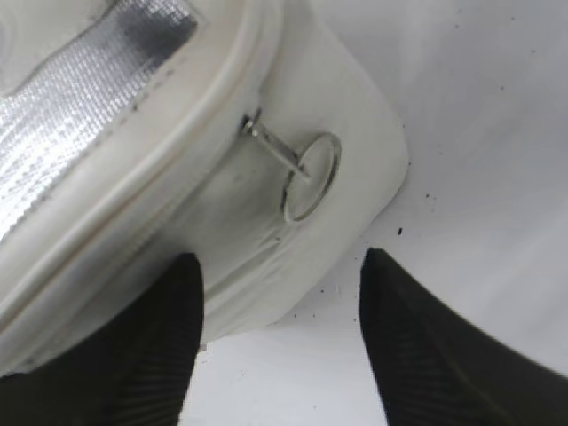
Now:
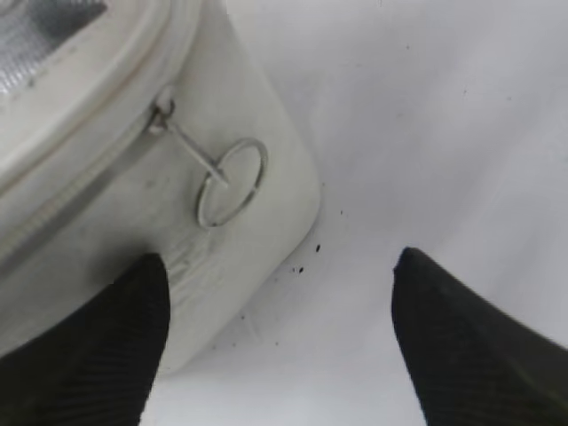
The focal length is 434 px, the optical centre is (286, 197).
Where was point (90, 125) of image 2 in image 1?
[188, 150]
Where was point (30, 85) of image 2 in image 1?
[134, 109]
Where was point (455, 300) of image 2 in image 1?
on the gripper
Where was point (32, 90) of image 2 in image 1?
[136, 114]
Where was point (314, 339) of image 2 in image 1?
hidden
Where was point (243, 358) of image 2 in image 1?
[331, 319]
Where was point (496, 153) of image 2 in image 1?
out of view
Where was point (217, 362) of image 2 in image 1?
[307, 320]
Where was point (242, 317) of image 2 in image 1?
[330, 281]
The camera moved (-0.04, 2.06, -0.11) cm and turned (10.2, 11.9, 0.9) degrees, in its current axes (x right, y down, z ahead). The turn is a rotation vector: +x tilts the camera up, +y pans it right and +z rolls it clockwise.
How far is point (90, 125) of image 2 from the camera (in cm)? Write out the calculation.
Match in image 1: (188, 150)
Lens distortion: small
Without the rotation = (188, 150) rotated by (-10.2, -11.9, -0.9) degrees = (87, 230)
Parallax in y = 230 - 125 = 105 px
Pixels from centre = 230 - 197 = 33 px
Depth = (focal length × move down - pixels from centre × move ahead) / parallax = (434 × 2.06 - 33 × (-0.11)) / 105 = (894.04 - (-3.63)) / 105 = 897.67 / 105 = 8.5 cm
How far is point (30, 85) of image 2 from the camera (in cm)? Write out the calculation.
Match in image 1: (134, 109)
Lens distortion: small
Without the rotation = (134, 109) rotated by (-10.2, -11.9, -0.9) degrees = (27, 186)
Parallax in y = 186 - 85 = 101 px
Pixels from centre = 186 - 197 = -11 px
Depth = (focal length × move down - pixels from centre × move ahead) / parallax = (434 × 2.06 - (-11) × (-0.11)) / 101 = (894.04 - 1.21) / 101 = 892.83 / 101 = 8.8 cm
